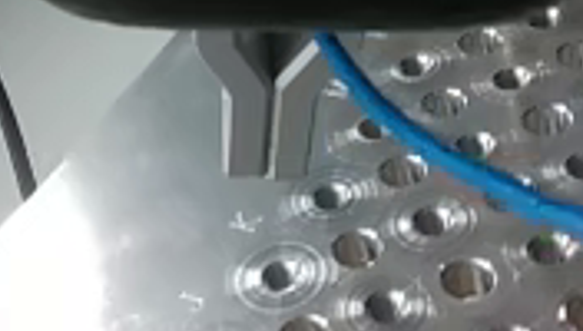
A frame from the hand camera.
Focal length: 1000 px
Report the depth value at the point at (472, 137). -> 19.4 centimeters
does the camera sit more than 300 centimeters from the point at (48, 137) -> no
Estimate the camera's range to the point at (491, 239). -> 17.4 centimeters
Looking at this photo, what's the depth of the point at (207, 77)? -> 22.6 centimeters
How much distance separates the camera from the point at (379, 57)? -> 21.8 centimeters
The point at (31, 34) is how far from the camera? -> 153.5 centimeters
